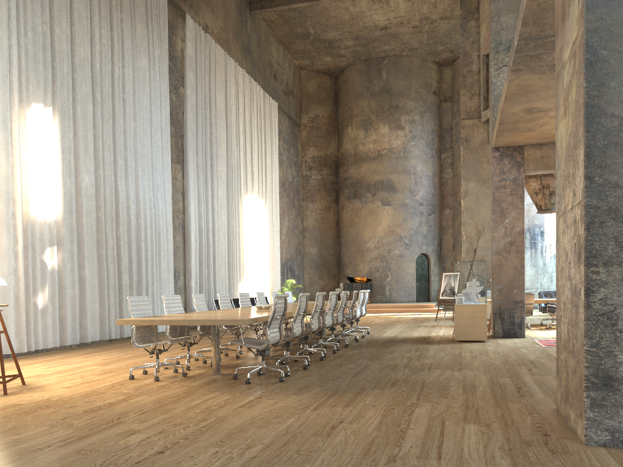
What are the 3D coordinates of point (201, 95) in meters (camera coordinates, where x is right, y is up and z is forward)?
(-3.16, 3.93, 16.32)

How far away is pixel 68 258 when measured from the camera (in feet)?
34.0

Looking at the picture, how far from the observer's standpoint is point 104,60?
11981 mm

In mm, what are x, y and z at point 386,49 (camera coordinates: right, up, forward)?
(3293, 8032, 25187)

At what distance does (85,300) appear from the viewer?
34.8ft

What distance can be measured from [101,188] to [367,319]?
9927mm

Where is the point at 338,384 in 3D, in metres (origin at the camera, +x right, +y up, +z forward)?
(0.30, -1.69, 5.93)

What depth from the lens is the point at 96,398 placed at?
5.37 meters

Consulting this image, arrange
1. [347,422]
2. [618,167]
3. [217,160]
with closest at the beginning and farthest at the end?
[618,167]
[347,422]
[217,160]

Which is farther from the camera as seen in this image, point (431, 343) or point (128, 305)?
point (128, 305)

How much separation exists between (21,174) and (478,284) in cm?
2097

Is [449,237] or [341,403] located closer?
[341,403]

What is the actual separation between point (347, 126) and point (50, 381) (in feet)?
72.3

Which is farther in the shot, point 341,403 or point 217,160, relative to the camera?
point 217,160

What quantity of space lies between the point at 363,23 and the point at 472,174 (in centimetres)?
852

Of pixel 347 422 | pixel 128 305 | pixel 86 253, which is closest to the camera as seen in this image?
pixel 347 422

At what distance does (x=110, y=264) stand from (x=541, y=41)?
8.98m

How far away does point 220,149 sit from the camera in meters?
17.3

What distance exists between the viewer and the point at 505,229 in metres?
11.0

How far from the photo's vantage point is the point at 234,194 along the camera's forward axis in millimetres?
18265

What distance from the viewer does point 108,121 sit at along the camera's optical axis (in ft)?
39.2

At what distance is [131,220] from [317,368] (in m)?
7.00

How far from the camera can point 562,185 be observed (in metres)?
4.39
